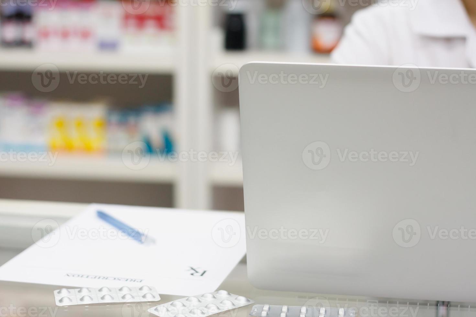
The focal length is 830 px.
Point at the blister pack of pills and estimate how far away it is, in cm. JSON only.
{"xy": [105, 295], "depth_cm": 84.7}
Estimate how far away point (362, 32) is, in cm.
137.4
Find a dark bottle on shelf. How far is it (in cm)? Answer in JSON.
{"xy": [27, 27], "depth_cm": 190.7}
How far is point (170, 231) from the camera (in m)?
1.007
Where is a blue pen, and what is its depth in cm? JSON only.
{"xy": [124, 228], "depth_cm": 100.9}
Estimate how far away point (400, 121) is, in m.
0.800
